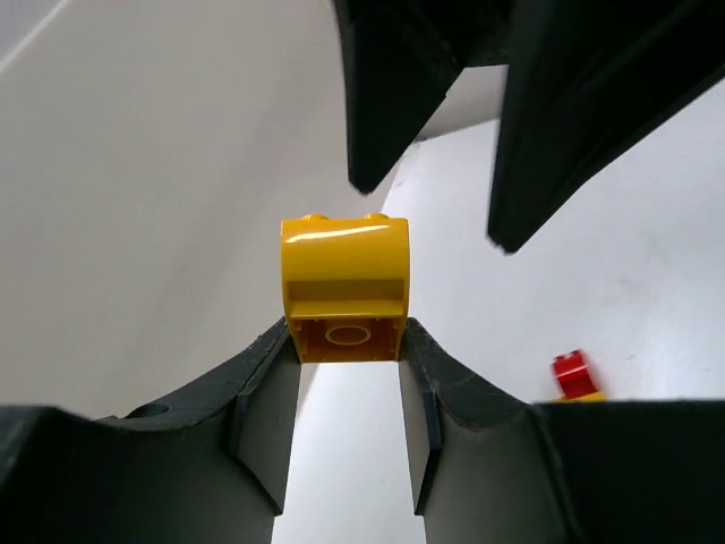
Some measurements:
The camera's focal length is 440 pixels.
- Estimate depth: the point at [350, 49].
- Depth: 182 mm.
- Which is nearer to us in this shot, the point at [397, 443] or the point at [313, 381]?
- The point at [397, 443] is in front.
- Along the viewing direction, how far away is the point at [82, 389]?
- Close to 498 mm.
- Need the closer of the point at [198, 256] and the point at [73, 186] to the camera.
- That would be the point at [73, 186].
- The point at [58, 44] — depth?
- Its depth is about 490 mm.
